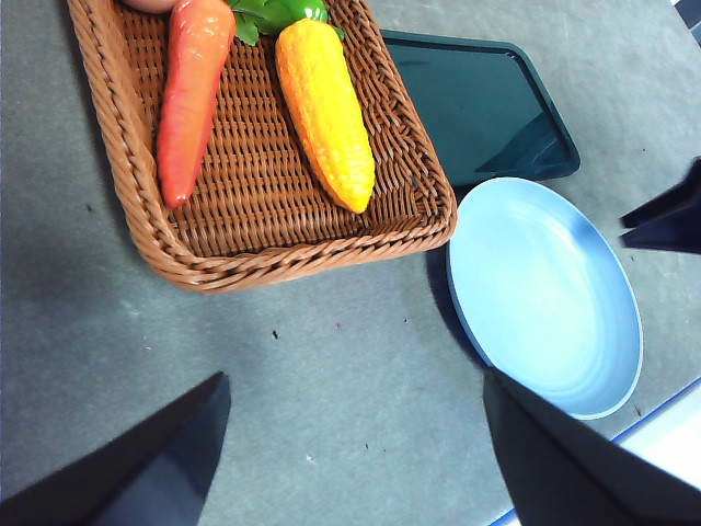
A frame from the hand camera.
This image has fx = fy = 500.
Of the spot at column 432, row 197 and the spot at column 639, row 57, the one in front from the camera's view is the spot at column 432, row 197.
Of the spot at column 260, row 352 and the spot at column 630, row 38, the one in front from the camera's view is the spot at column 260, row 352.
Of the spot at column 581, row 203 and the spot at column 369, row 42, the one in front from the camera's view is the spot at column 369, row 42.
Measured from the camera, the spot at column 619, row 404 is 38.0 centimeters away.
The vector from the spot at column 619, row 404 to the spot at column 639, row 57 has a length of 59.1 centimeters.
